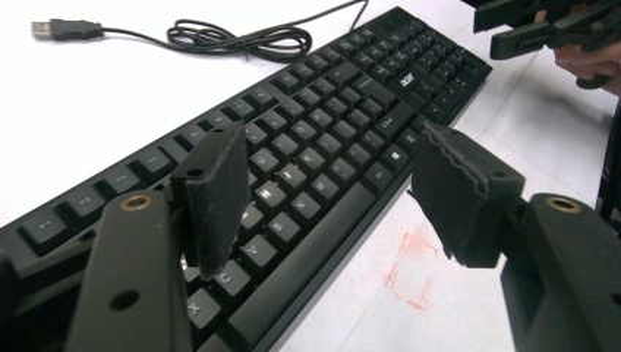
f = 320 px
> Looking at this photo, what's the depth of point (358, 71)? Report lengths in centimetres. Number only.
26.5
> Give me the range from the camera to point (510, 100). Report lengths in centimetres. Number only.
33.2
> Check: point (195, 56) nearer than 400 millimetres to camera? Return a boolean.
true
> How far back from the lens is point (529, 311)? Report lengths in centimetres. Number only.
6.6
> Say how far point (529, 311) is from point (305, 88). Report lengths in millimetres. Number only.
201
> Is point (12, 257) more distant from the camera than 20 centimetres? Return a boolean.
false
